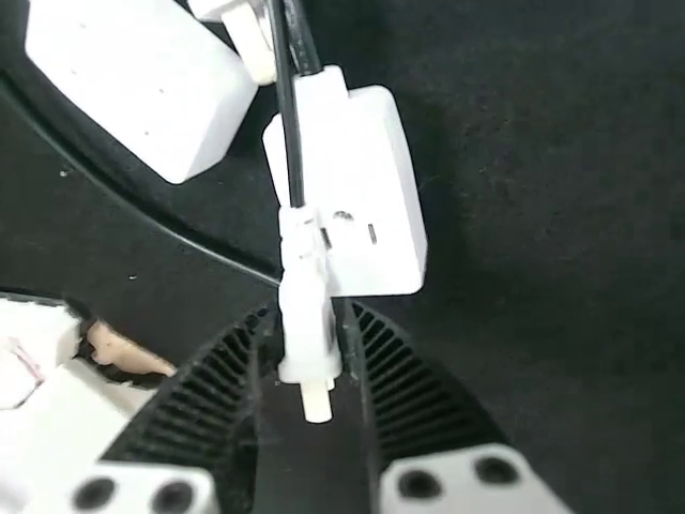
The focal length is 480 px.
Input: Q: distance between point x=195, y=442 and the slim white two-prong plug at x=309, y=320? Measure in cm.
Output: 3.6 cm.
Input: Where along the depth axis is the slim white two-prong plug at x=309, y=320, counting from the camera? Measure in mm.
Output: 111 mm.
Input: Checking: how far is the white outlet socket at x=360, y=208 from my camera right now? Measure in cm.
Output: 11.5 cm.
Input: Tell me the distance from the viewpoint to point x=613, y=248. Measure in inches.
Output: 4.8 in.
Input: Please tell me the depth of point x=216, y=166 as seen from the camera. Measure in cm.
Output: 14.2 cm.
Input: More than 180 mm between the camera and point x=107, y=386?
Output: Yep.
